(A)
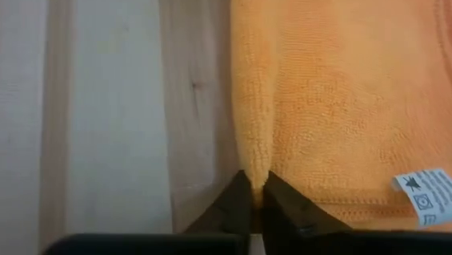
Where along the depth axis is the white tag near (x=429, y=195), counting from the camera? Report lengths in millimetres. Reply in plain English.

It's 112 mm away.

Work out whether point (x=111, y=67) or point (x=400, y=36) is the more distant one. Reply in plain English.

Point (x=400, y=36), I'd say.

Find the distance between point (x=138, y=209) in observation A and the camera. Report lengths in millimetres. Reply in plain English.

About 88 mm.

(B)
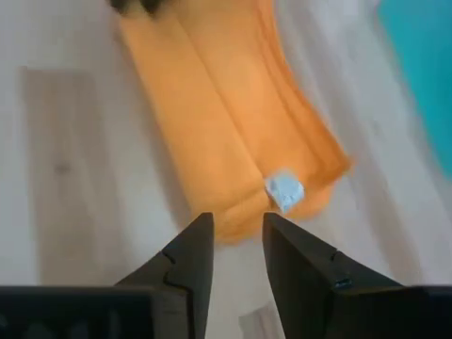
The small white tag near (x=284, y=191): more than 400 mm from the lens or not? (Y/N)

N

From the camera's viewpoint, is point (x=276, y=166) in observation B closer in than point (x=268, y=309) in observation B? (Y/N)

N

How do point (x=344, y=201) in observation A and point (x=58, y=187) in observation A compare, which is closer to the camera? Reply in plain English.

Point (x=58, y=187) in observation A, I think.

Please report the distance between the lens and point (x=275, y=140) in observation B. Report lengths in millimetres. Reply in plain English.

210 mm, roughly.

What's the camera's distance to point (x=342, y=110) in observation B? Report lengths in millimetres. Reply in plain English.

Somewhere near 266 mm.

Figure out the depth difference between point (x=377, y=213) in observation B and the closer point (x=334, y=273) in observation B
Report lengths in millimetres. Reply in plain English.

Point (x=377, y=213) in observation B is farther by 176 mm.

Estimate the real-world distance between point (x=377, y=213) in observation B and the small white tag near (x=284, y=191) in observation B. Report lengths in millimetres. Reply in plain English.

98 mm or so.

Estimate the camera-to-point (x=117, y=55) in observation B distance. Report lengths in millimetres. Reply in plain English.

181 mm.

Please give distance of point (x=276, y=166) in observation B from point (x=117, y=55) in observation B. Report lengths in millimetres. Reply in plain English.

I get 120 mm.

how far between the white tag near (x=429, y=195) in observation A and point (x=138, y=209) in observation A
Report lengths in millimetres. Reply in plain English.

121 mm

